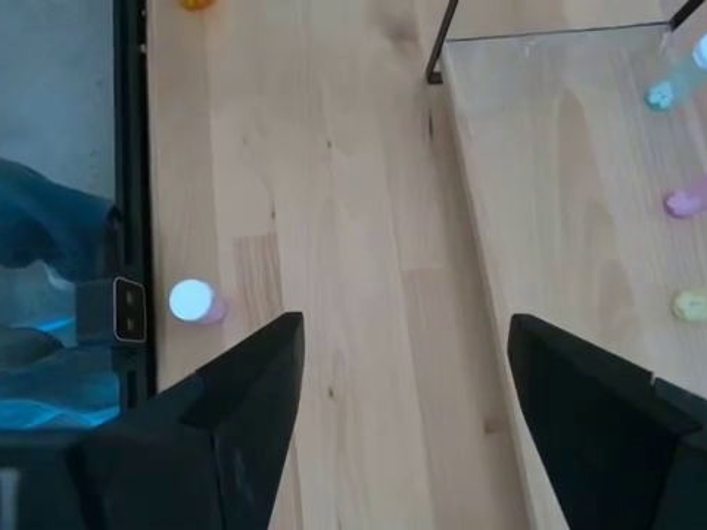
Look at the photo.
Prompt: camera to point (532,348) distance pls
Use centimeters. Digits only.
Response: 9.5

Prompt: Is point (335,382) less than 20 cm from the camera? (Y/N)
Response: N

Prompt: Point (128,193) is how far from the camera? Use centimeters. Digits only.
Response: 38.2

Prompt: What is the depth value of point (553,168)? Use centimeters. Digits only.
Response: 36.0

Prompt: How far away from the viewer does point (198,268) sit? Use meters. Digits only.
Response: 0.375

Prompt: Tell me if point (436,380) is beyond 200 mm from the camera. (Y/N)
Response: Y

